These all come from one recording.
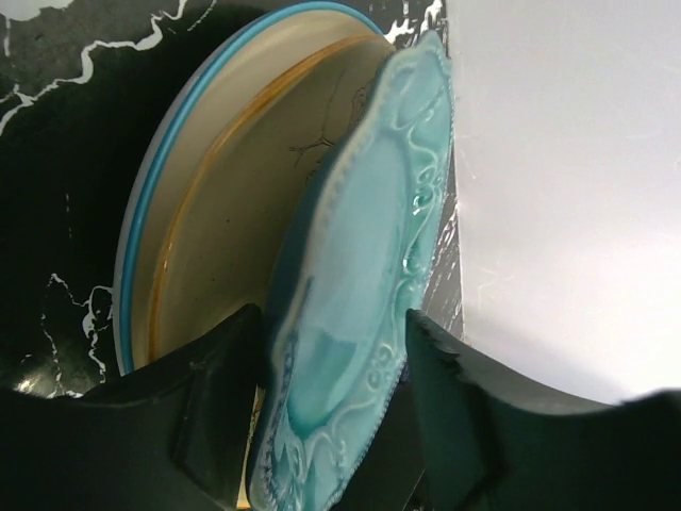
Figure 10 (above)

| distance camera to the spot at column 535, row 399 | 67 millimeters |
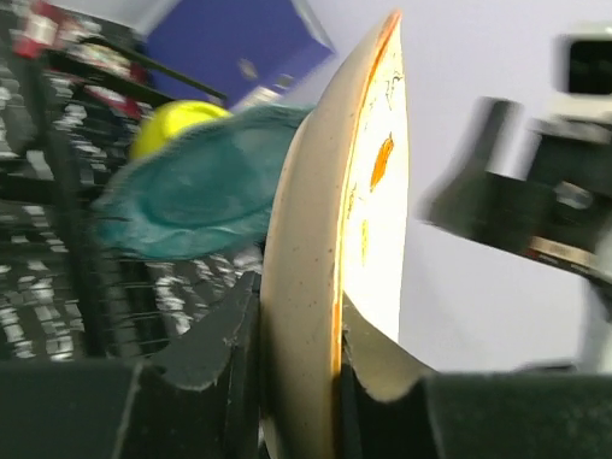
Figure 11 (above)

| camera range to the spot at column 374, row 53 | 115 millimeters |
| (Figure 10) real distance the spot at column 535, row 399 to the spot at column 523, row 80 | 311 millimeters |
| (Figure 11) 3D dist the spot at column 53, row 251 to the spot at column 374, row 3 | 645 millimeters |
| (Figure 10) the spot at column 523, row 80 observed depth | 312 millimeters |
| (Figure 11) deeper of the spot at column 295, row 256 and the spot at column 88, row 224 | The spot at column 88, row 224 |
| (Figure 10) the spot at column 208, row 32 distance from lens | 134 millimeters |
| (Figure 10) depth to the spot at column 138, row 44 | 115 millimeters |
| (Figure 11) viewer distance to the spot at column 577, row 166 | 300 millimeters |
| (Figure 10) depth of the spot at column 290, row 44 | 132 millimeters |
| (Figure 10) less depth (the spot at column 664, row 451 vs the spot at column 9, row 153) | The spot at column 664, row 451 |
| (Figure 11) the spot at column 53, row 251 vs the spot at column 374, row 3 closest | The spot at column 53, row 251 |
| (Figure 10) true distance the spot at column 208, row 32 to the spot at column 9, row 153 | 71 millimeters |
